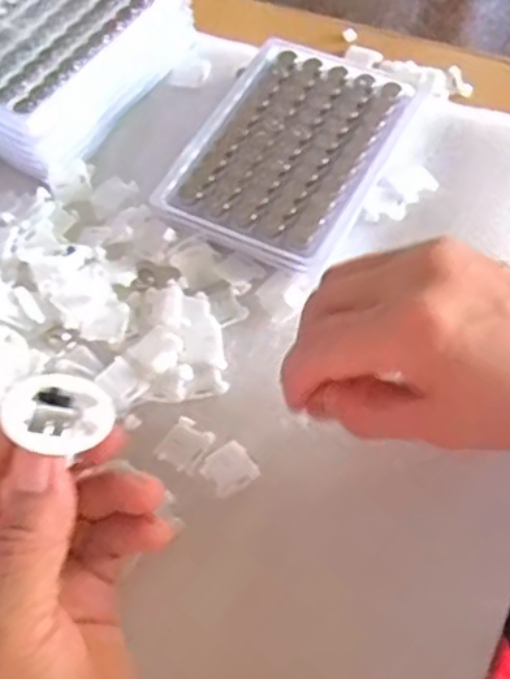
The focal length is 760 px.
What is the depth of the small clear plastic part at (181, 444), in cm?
33.0
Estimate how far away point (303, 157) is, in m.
0.383
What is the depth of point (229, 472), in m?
0.322
